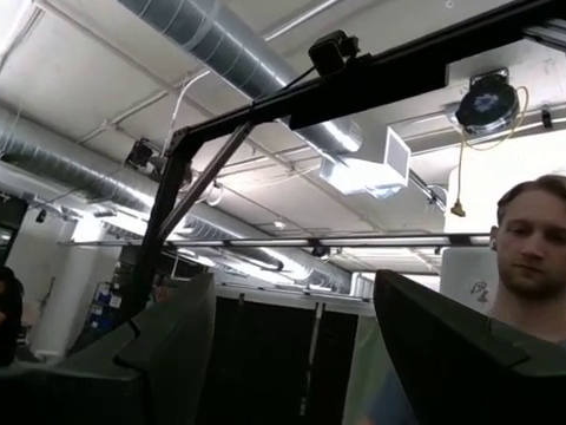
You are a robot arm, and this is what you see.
In terms of distance to the camera, between point 276,86 and the person at 543,260 the larger belongs to point 276,86.
The range from the camera to point 106,150 is 4.53 m.
The distance from point 144,44 to point 106,150 is 2.18 m.
The nearer to the camera, of point 476,320 and point 144,44, is point 476,320.
